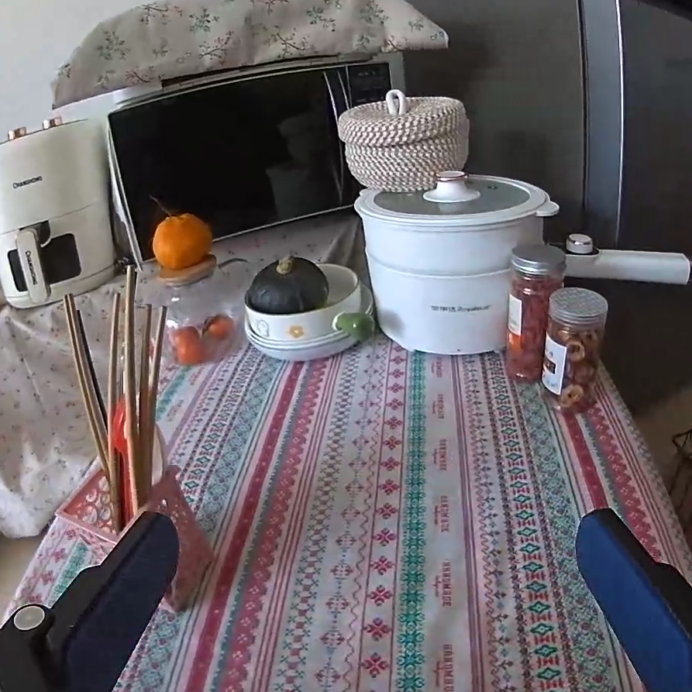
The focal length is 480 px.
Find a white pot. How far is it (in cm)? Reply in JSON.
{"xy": [438, 246], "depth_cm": 48.1}
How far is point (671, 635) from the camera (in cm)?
6.2
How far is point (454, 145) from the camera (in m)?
0.533
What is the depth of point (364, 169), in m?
0.565
